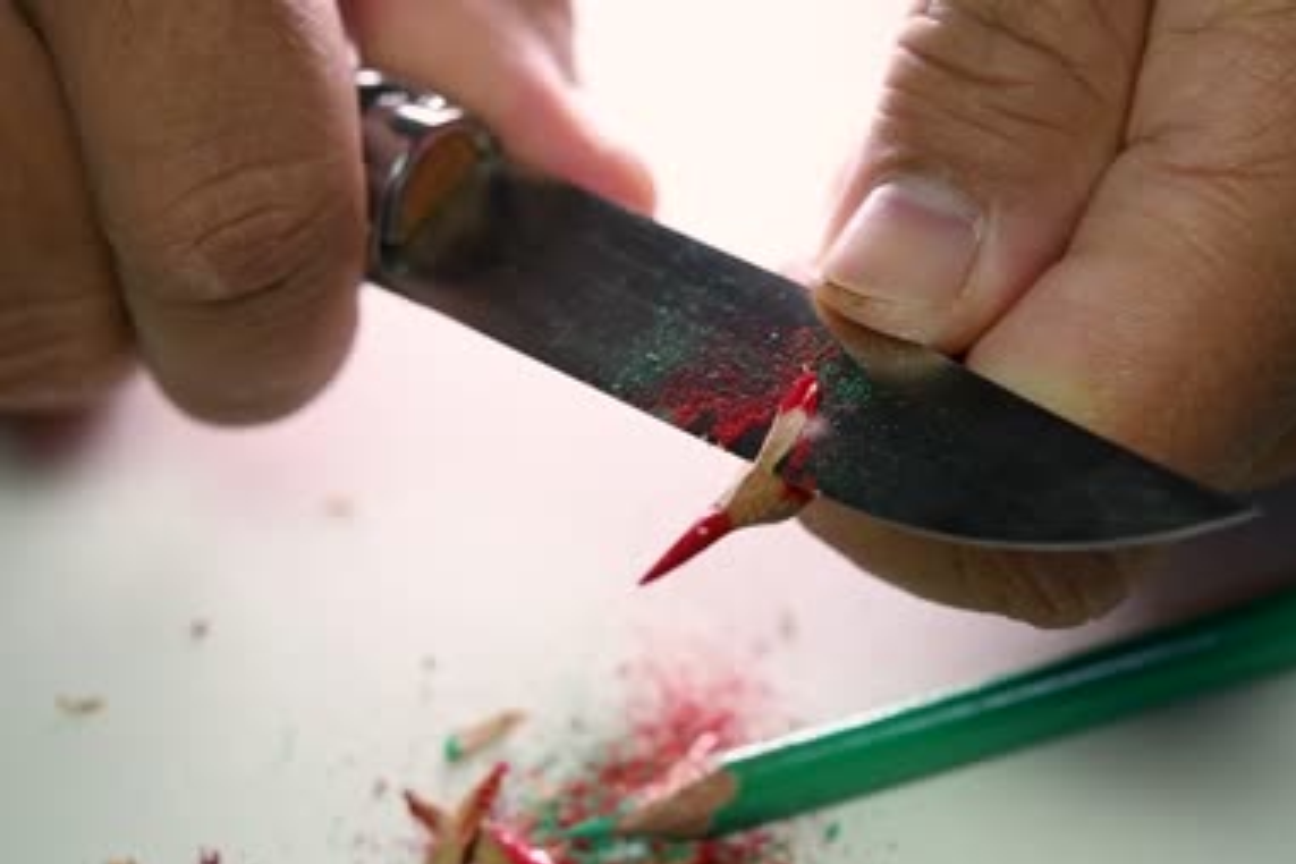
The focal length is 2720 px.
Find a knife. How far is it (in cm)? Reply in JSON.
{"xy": [739, 345], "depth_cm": 21.4}
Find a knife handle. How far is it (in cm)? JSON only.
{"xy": [413, 161], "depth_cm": 23.3}
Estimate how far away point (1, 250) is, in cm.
23.1
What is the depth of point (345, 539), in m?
0.255
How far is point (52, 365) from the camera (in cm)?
24.5
